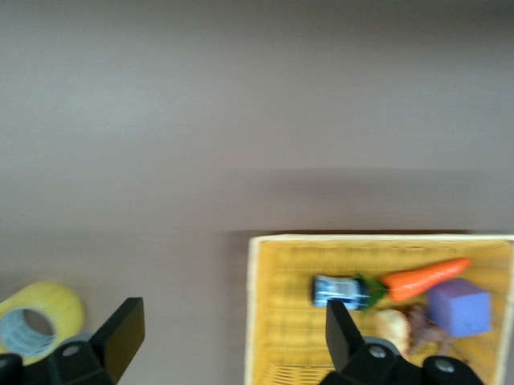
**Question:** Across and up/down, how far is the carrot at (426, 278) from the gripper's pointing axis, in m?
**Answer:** 0.264 m right / 0.102 m down

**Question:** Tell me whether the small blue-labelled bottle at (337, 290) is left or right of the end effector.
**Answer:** right

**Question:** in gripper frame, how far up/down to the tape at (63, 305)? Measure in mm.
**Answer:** 141 mm down

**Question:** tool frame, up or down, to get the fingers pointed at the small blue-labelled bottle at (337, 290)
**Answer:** down

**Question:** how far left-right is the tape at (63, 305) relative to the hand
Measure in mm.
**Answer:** 279 mm left

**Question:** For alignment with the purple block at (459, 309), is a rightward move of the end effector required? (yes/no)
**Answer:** yes

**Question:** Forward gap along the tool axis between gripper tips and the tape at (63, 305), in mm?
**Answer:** ~285 mm

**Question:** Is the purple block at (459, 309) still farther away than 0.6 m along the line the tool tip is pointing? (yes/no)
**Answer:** no

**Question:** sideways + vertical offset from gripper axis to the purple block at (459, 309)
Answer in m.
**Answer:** 0.301 m right / 0.137 m down

